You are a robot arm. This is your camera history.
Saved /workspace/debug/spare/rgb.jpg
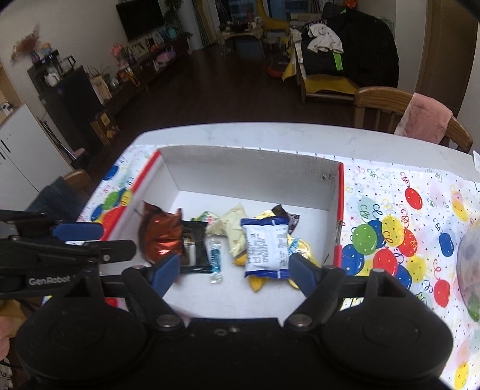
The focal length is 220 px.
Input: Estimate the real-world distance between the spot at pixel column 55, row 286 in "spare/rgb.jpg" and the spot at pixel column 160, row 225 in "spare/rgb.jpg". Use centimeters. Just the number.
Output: 18.4
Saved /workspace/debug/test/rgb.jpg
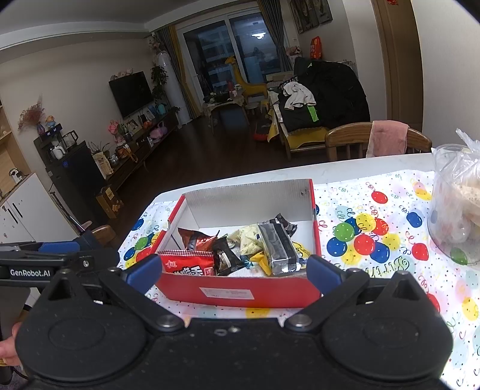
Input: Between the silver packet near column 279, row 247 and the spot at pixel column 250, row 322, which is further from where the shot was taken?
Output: silver packet near column 279, row 247
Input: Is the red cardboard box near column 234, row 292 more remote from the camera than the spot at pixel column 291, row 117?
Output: No.
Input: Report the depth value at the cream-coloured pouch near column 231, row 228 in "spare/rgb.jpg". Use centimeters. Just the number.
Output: 29.7
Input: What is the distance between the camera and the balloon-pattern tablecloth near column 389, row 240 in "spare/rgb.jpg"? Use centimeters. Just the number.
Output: 28.7
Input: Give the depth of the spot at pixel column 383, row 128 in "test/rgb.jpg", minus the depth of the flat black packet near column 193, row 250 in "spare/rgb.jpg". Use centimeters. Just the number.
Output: 37.4
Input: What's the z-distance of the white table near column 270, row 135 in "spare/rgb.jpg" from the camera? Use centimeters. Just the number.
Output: 47.6
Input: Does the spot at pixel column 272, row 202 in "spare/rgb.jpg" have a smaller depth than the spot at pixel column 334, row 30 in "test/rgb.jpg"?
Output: Yes.
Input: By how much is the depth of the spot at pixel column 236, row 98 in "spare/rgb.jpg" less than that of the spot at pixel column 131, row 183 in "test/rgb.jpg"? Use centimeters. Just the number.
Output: 77.6
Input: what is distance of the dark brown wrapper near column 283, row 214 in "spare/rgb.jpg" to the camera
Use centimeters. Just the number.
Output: 29.8
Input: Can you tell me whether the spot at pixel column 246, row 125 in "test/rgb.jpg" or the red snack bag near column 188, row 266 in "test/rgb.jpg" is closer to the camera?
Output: red snack bag near column 188, row 266 in "test/rgb.jpg"
